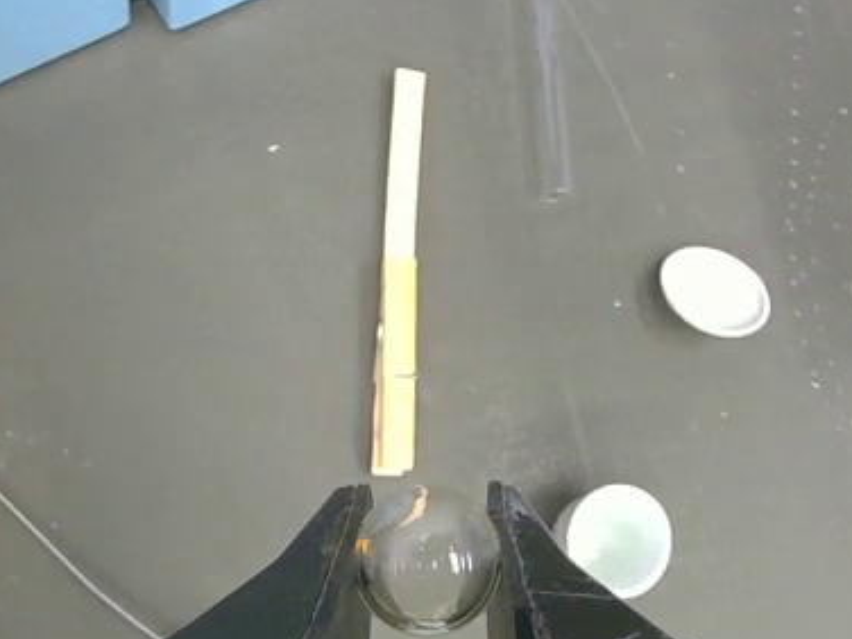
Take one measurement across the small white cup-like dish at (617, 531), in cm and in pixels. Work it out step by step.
Actual size ≈ 4.5 cm
Edge pixels: (583, 498), (660, 575)
Size in the image = √((660 − 583)² + (575 − 498)²) = 109 px
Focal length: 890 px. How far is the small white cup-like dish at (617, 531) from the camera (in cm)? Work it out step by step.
Distance from the camera = focal length × actual size / size in the image = 890 × 4.5 / 109 = 36.7 cm
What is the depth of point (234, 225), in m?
0.367
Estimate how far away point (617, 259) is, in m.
0.413
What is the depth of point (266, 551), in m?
0.354
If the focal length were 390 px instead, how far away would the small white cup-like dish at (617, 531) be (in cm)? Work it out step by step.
Distance from the camera = focal length × actual size / size in the image = 390 × 4.5 / 109 = 16.1 cm
